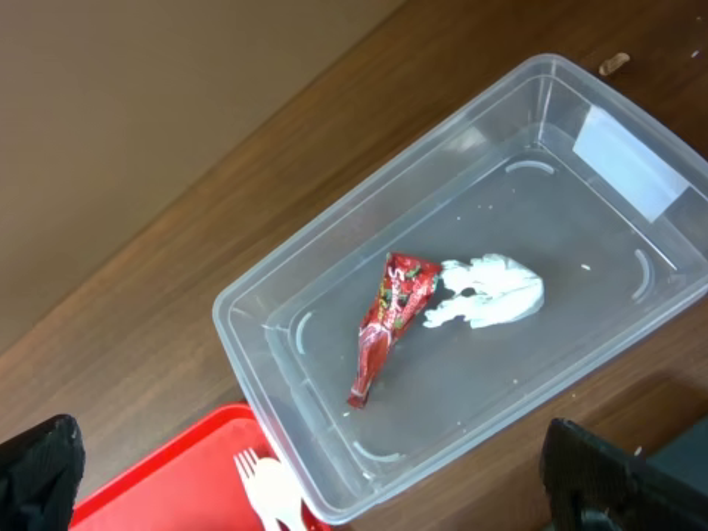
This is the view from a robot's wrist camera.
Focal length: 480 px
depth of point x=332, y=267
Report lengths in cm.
44 cm

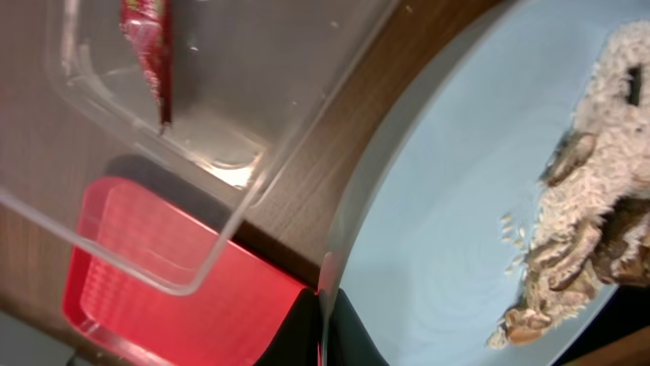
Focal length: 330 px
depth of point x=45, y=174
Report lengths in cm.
32 cm

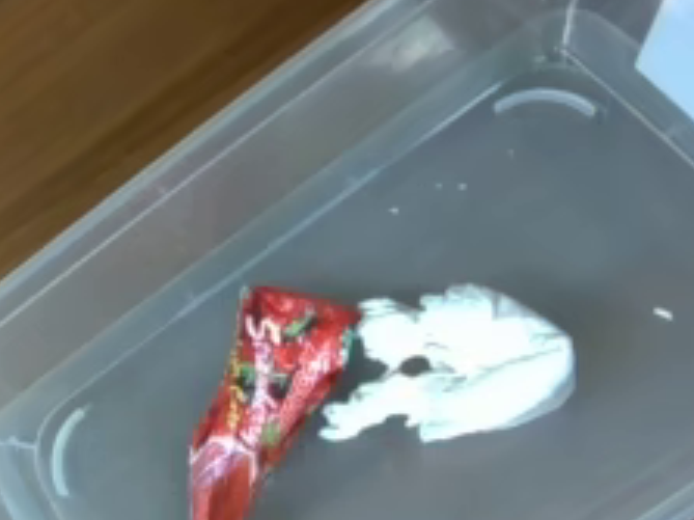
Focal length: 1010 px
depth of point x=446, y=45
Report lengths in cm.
41 cm

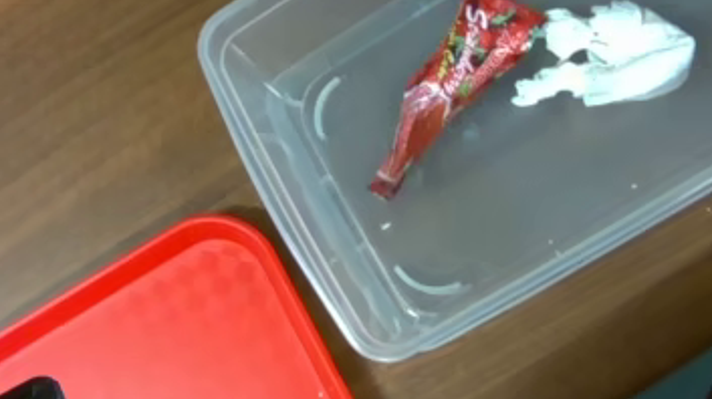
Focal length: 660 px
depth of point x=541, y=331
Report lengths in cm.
36 cm

